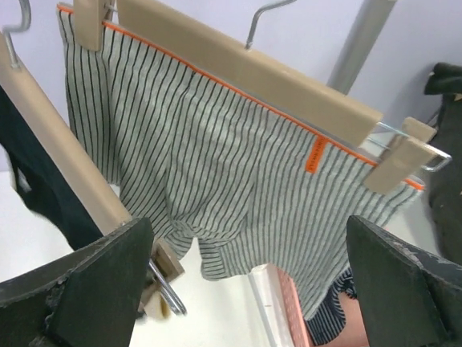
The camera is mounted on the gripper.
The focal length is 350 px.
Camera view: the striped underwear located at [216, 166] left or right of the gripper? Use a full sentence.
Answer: Relative to my fingers, the striped underwear located at [216, 166] is on my left.
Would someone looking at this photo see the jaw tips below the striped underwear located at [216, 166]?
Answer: Yes.
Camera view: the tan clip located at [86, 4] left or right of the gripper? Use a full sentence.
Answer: Relative to my fingers, the tan clip located at [86, 4] is on my left.
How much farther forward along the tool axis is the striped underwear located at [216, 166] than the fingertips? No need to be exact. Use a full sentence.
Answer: In the gripper's forward direction, the gap from the tips to the striped underwear located at [216, 166] measures 4 in.
